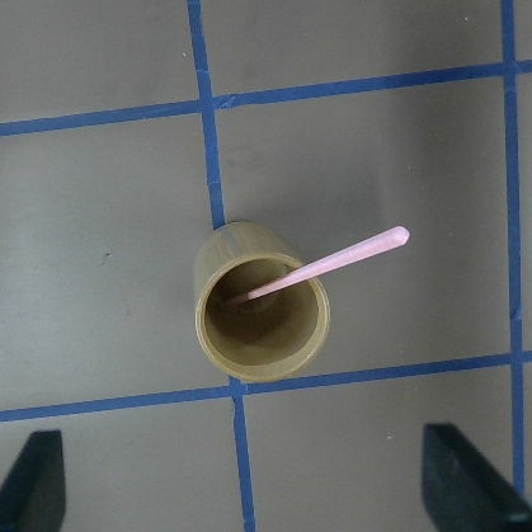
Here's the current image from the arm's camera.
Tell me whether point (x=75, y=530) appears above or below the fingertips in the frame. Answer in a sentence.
Point (x=75, y=530) appears below the fingertips in the frame.
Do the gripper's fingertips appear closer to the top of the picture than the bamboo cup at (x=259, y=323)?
No.
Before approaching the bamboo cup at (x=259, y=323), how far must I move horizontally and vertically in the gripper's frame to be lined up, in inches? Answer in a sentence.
The alignment correction needed for the bamboo cup at (x=259, y=323) in gripper coordinates is 1.4 in to the right and 1.6 in down.
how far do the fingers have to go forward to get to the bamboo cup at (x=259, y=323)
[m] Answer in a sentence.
In the gripper's forward direction, the gap from the tips to the bamboo cup at (x=259, y=323) measures 0.285 m.
